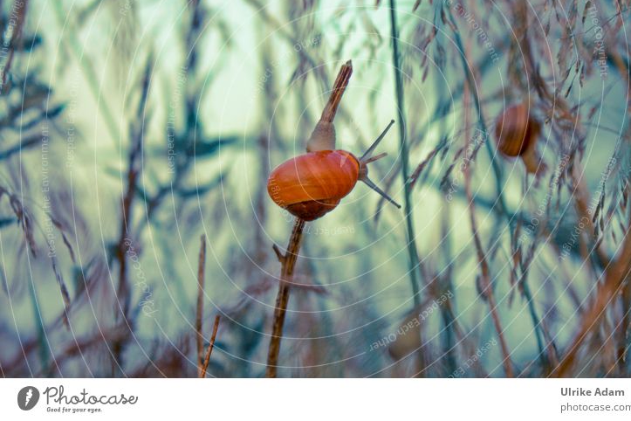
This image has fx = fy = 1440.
the depth at the orange snail shell at (313, 182) (cm)? Round it. Reply in plain English. -> Depth: 30 cm.
Is the camera more than 20 cm away from the brown twig at (298, 236)? -> yes
Pixel (285, 222) — depth (cm)? Round it. Reply in plain English. -> Somewhere near 32 cm.
Is pixel (414, 220) more distant from the camera than 20 cm? -> yes
